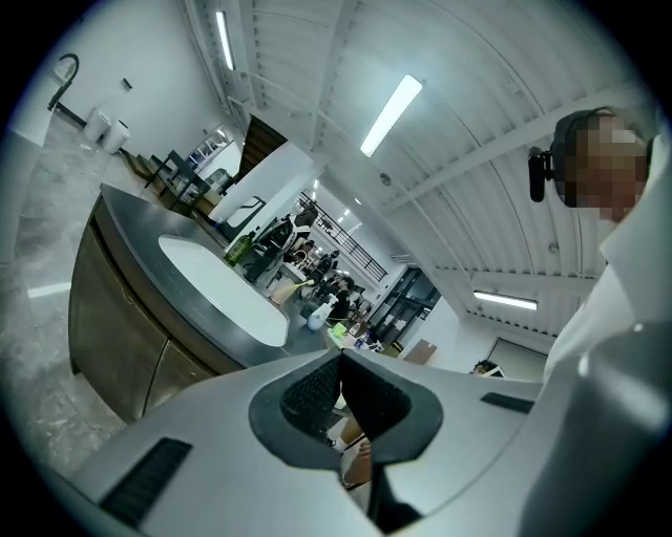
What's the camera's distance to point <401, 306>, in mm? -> 5592
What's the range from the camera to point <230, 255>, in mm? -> 567
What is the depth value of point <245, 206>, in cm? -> 285.4
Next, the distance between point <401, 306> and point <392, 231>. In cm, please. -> 354.7
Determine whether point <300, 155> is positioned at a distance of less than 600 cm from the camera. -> Yes
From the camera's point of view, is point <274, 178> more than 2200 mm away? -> Yes
